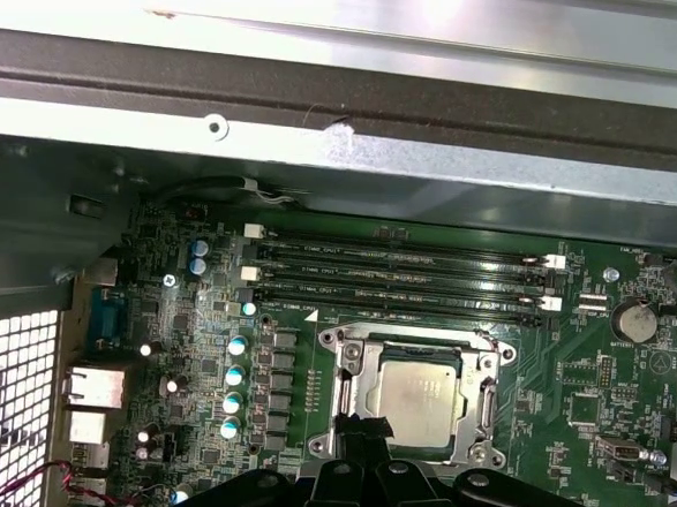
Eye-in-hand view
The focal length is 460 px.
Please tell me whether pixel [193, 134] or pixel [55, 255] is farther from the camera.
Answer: pixel [55, 255]
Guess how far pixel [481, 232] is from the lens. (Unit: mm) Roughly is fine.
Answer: 236
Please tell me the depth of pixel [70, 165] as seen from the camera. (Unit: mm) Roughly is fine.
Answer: 132
